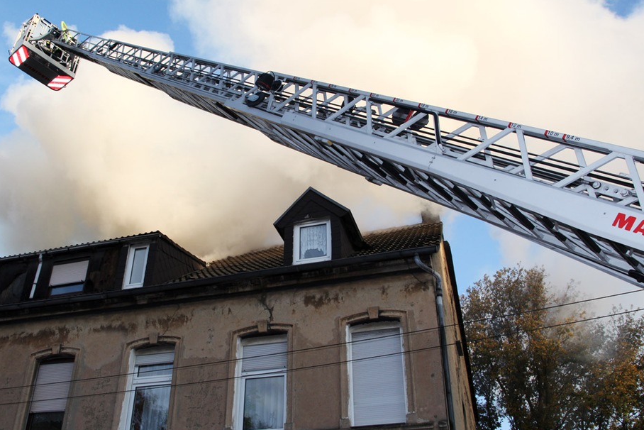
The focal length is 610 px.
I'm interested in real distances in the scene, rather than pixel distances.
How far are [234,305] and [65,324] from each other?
4144 mm

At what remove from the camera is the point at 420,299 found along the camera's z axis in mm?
11331

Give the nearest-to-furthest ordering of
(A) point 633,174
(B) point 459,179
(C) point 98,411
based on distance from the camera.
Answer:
(A) point 633,174, (B) point 459,179, (C) point 98,411

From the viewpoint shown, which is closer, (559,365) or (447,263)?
(447,263)

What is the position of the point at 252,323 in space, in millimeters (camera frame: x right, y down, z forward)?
(-1386, 2164, 12267)

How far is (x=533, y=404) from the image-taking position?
26.8 meters

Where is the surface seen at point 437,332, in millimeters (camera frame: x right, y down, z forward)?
(2068, 2090, 10929)

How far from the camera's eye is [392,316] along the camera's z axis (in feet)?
37.3

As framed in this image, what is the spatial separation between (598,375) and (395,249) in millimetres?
17134

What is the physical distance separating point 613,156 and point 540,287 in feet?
77.3

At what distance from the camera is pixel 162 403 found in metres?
12.3

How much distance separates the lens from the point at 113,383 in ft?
41.6

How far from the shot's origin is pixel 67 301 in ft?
44.6

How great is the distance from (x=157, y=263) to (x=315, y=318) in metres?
4.55

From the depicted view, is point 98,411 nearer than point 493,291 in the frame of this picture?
Yes

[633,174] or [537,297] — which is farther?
[537,297]

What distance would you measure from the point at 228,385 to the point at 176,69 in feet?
27.0

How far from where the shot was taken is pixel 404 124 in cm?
933

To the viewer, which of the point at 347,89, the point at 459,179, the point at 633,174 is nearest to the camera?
the point at 633,174

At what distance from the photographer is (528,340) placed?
27.2m

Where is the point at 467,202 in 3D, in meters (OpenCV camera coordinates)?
(2.10, -0.18, 8.82)

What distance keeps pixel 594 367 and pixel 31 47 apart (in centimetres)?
2520

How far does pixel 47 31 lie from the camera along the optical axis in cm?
2084
